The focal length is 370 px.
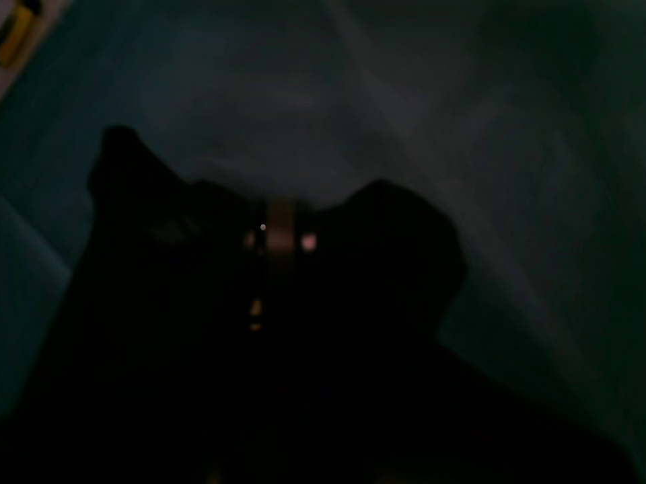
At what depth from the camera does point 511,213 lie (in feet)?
0.48

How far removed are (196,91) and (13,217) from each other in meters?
0.21

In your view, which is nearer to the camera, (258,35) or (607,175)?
(607,175)

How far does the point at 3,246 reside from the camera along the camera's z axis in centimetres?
29.0

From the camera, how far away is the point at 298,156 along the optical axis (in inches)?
7.79

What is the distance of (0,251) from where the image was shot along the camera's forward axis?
29.0 centimetres

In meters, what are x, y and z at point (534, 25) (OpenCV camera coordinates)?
(0.090, -0.093, 0.166)

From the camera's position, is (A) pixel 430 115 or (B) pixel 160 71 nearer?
(A) pixel 430 115

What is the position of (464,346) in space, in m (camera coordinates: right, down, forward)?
(0.050, 0.038, 0.137)

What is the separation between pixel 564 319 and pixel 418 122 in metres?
0.10

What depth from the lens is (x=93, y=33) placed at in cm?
33.9

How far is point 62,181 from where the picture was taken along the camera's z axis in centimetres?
28.4

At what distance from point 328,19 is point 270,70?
0.04 meters

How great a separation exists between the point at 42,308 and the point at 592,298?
312 mm

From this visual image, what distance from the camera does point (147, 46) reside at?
0.964 feet

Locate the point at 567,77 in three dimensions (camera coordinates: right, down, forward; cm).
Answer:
(9.5, -6.4, 15.3)

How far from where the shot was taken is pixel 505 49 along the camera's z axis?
0.17 meters

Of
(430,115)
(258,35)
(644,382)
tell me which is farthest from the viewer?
(258,35)

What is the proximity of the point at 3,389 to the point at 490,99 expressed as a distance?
13.50 inches

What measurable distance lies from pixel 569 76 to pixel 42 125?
0.41 metres

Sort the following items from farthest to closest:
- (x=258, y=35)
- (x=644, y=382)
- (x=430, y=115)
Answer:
(x=258, y=35) > (x=430, y=115) > (x=644, y=382)

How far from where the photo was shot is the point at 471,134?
0.16m

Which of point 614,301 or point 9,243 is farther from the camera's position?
point 9,243
